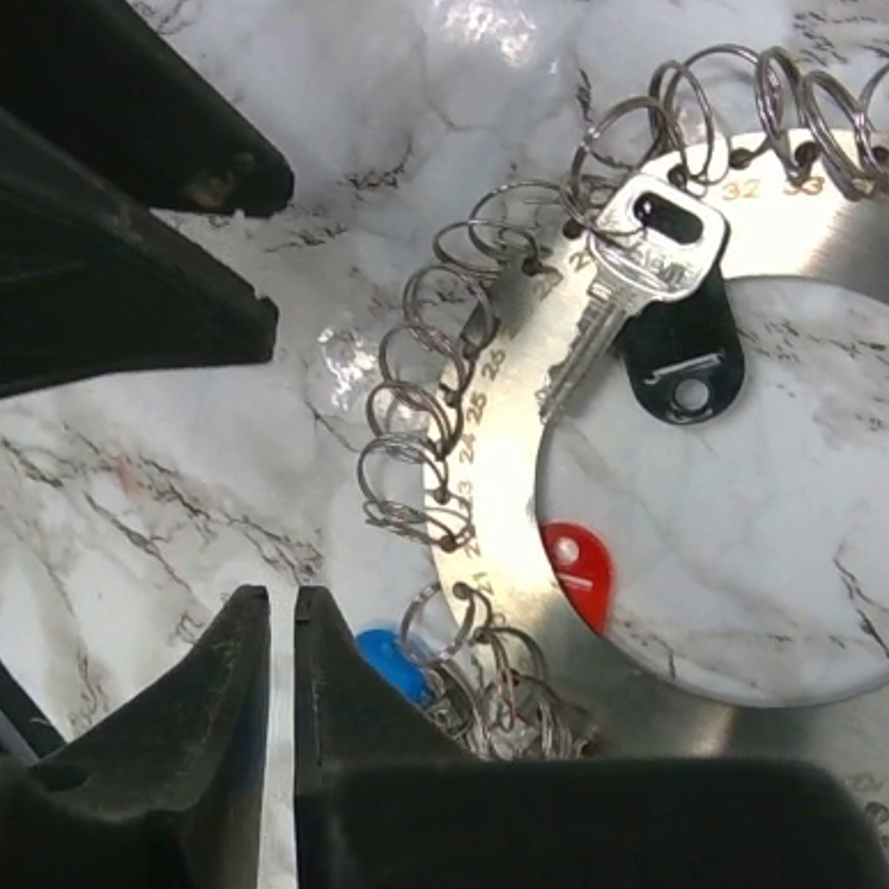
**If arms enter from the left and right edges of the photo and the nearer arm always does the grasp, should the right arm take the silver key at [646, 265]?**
Yes

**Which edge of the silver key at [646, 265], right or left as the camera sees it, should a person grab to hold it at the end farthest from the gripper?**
Right

